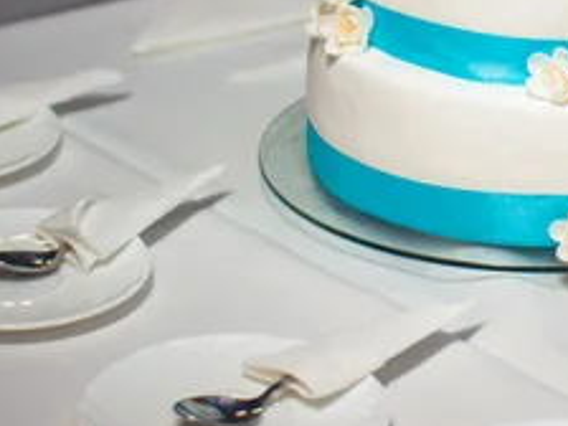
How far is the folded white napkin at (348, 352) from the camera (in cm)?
100.3
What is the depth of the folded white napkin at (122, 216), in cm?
115.2
